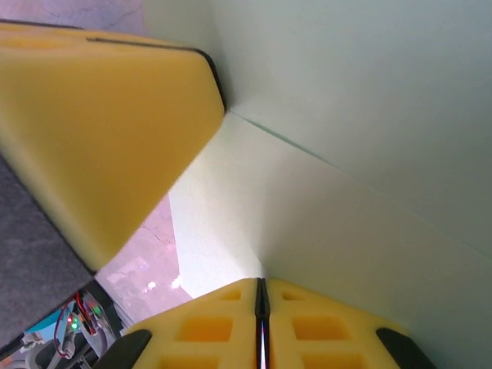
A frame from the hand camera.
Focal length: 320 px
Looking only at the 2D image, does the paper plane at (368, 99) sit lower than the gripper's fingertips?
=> No.
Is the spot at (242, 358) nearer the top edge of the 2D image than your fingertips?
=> No.
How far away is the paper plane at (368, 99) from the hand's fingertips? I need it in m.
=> 0.066 m.
